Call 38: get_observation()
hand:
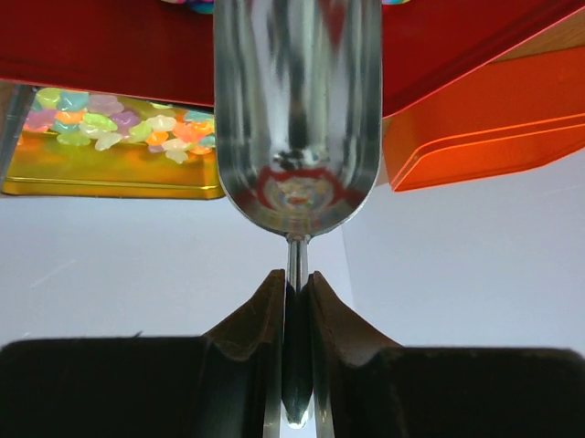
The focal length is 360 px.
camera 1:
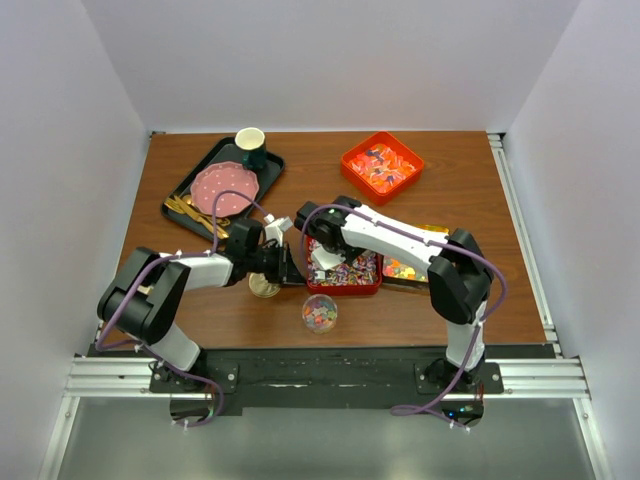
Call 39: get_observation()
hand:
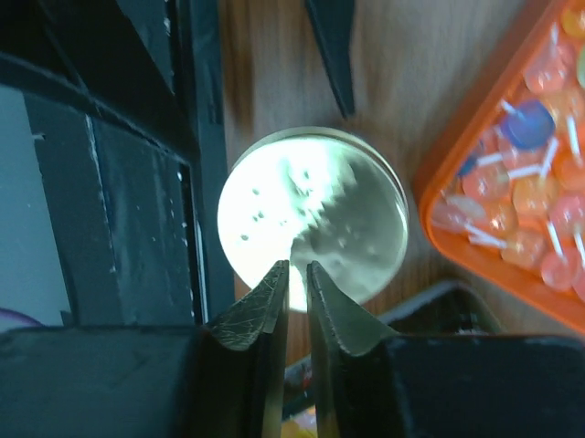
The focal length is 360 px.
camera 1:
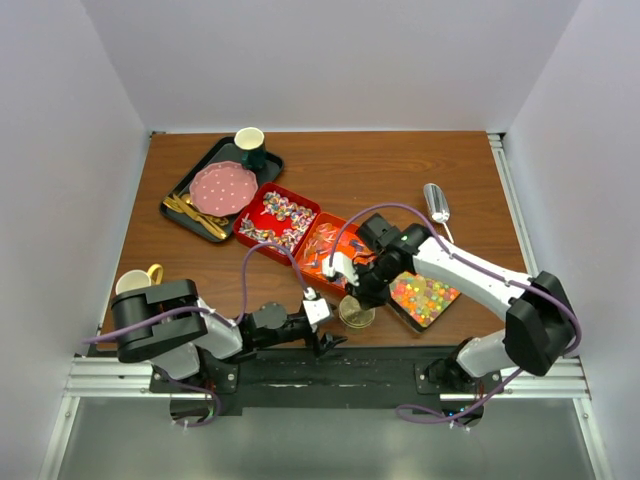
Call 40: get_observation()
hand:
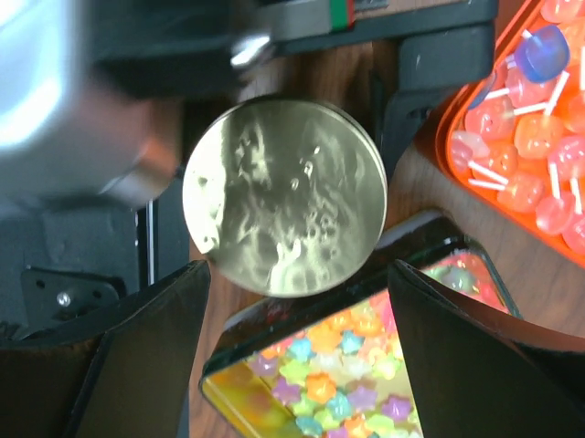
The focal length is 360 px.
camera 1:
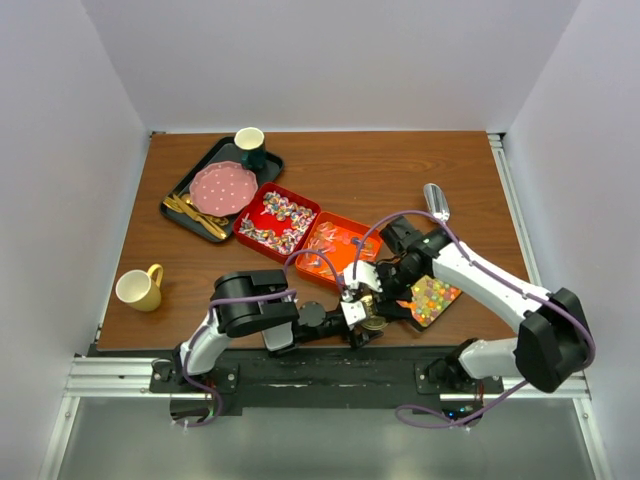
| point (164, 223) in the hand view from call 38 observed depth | 0.588 metres. |
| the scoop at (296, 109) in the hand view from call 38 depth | 0.116 metres. |
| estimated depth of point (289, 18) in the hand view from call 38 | 0.109 metres. |
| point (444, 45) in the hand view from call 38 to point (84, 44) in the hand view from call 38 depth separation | 0.052 metres. |
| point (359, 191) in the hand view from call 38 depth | 0.121 metres. |
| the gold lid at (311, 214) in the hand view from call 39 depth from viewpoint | 0.157 metres. |
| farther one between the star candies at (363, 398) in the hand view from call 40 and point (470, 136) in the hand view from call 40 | The star candies at (363, 398) in the hand view from call 40. |
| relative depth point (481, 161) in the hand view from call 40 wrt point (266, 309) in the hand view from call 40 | -0.038 metres. |
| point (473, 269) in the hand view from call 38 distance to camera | 0.566 metres. |
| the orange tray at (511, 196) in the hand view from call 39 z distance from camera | 0.192 metres. |
